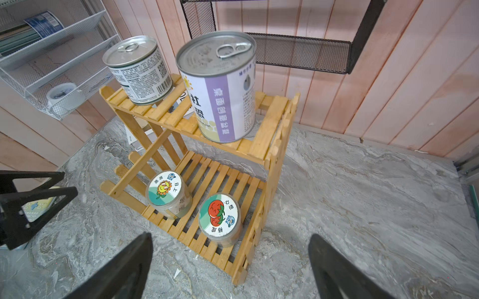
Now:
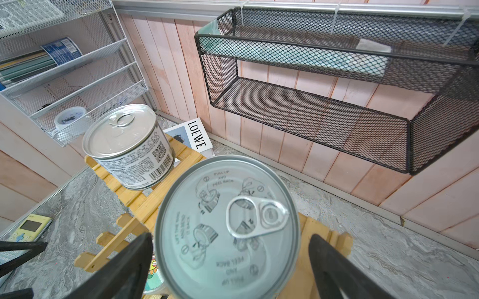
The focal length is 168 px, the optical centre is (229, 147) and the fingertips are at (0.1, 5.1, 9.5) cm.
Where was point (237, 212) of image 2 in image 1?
[222, 51]
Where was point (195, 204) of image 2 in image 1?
[197, 53]
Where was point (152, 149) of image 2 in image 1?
[157, 64]
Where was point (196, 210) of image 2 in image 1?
[198, 55]
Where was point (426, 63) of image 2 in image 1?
out of view
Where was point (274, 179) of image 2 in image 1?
[243, 40]
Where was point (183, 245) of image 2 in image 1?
[193, 65]
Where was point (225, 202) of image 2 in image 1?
[214, 49]
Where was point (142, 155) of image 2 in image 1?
[151, 66]
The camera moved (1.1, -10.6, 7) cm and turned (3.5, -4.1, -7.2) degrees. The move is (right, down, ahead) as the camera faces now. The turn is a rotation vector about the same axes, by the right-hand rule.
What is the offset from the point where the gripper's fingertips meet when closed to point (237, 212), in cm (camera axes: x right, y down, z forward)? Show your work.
In image 1: (222, 51)
Lens distortion: small, but non-square pixels can throw off triangulation
Estimated depth ≈ 9.1 cm
Right of the camera ≈ 0.4 cm
Down from the camera ≈ 3.3 cm
From the fingertips = (right, down, depth) − fingertips = (0.4, 3.3, 9.1) − (0.1, 5.1, 9.5) = (0.3, -1.8, -0.4) cm
Would the fingertips close on that exact spot? maybe
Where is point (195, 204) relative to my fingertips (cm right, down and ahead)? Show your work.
In image 1: (197, 53)
Lens distortion: small, but non-square pixels can throw off triangulation
Estimated depth ≈ 9.6 cm
Right of the camera ≈ -1.9 cm
Down from the camera ≈ 3.0 cm
From the fingertips = (right, down, depth) − fingertips = (-1.9, 3.0, 9.6) − (0.1, 5.1, 9.5) = (-2.0, -2.1, 0.1) cm
Would the fingertips close on that exact spot? maybe
